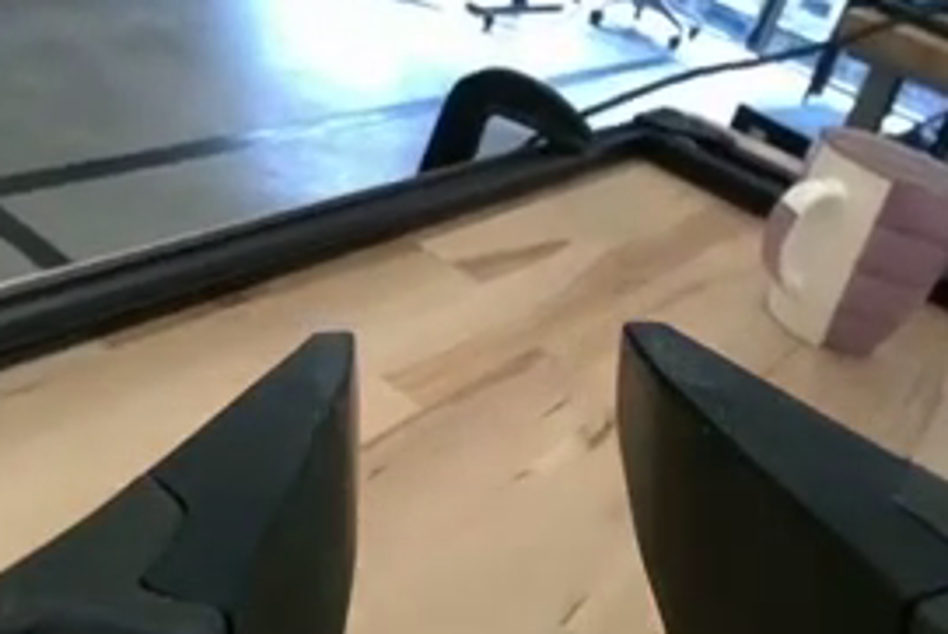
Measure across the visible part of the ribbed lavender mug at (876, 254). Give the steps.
Actual size ≈ 9.0 cm
Endpoints: (789, 197), (930, 289)
Size in pixels = sqrt((930 - 789)^2 + (289 - 197)^2) = 168 px
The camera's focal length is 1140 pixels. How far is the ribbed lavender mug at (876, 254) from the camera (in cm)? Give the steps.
Distance = focal length * actual size / size in pixels = 1140 * 9.0 / 168 = 61.1 cm
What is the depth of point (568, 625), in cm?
35.5
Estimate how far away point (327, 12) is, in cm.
386.7
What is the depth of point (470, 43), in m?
4.048
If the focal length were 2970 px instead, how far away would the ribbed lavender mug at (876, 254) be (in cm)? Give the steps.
Distance = focal length * actual size / size in pixels = 2970 * 9.0 / 168 = 159.1 cm
